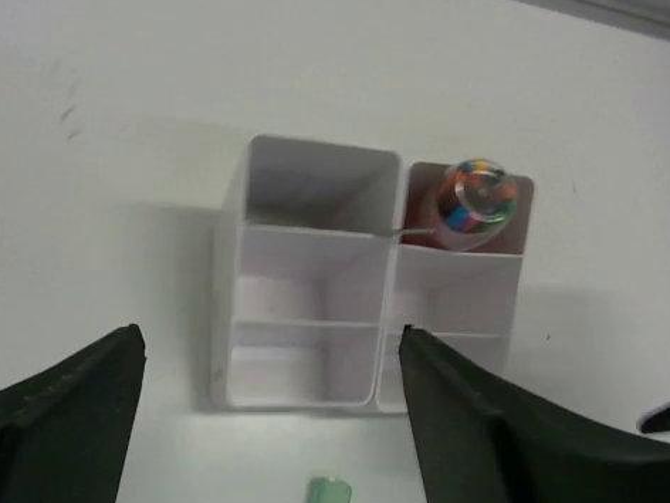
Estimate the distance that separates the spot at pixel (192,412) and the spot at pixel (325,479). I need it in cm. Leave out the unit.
10.6

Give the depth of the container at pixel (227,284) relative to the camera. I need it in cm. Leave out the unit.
33.2

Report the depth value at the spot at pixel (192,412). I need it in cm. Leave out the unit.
37.6

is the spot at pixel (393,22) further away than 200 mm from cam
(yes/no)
yes

